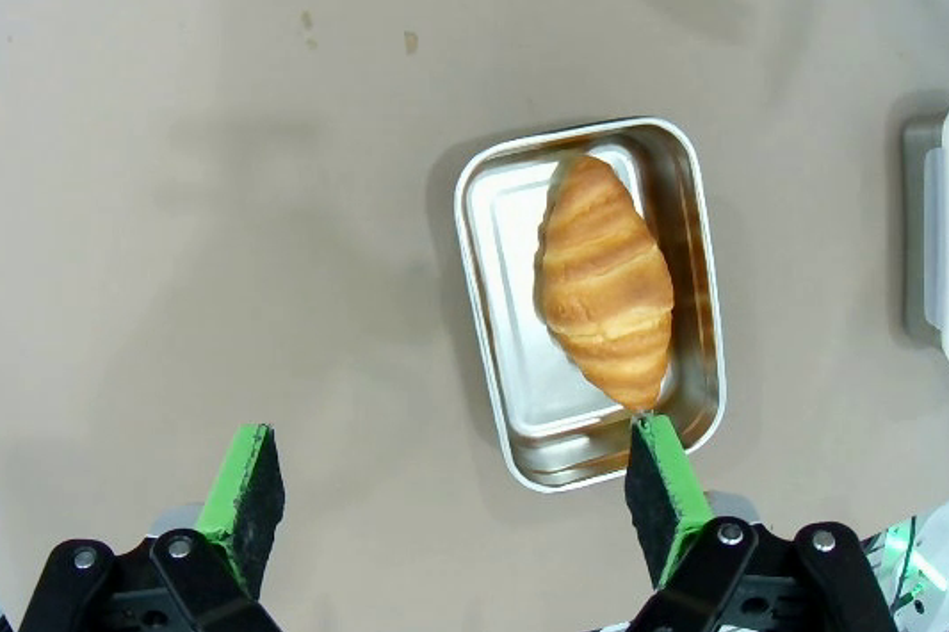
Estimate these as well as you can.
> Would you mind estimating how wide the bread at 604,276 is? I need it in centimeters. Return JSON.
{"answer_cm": 6.9}
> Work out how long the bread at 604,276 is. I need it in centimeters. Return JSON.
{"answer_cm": 12.4}
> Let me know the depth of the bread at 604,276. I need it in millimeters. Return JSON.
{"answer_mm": 321}
